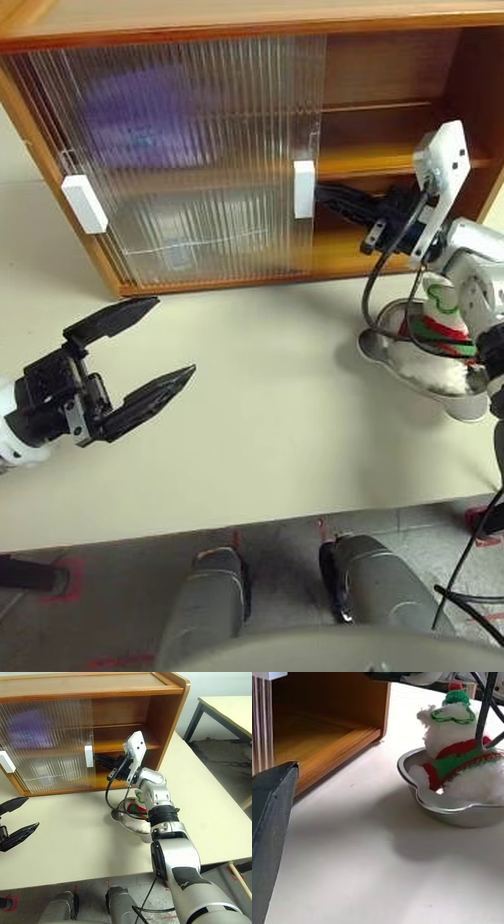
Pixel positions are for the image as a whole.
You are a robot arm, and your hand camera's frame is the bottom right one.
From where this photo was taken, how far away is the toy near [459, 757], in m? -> Its depth is about 0.364 metres.
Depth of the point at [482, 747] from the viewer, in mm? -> Maybe 359 millimetres.
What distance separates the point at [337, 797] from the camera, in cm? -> Looks like 39.2 centimetres.
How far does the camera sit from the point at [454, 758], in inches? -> 14.4 inches, roughly.
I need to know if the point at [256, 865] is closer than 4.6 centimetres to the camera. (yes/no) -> no
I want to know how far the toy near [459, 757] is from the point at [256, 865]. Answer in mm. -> About 308 millimetres.
